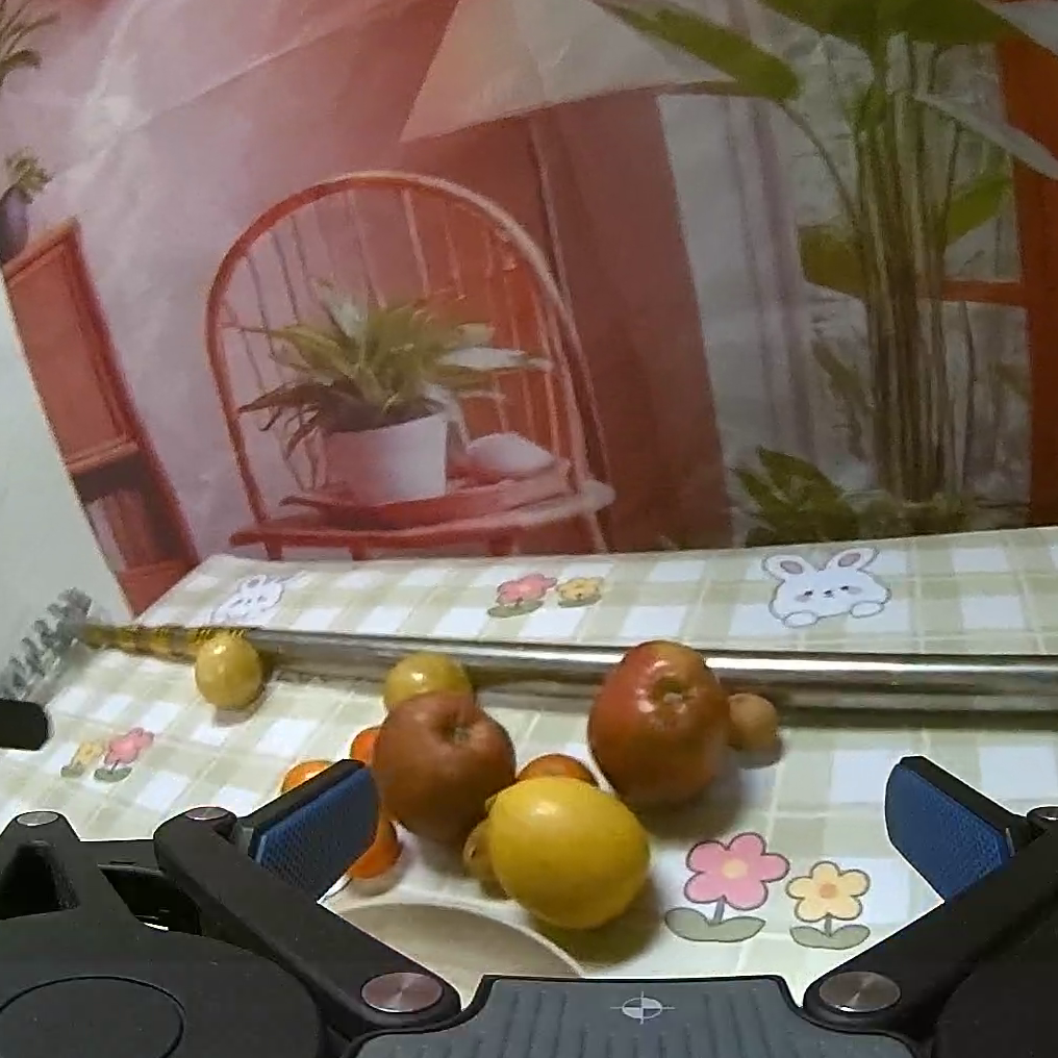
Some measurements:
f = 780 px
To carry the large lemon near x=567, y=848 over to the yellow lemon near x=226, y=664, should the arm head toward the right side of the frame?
No.
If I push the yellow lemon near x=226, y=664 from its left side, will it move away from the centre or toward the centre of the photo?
Toward the centre.
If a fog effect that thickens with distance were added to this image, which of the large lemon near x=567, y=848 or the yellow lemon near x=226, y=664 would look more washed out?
The yellow lemon.
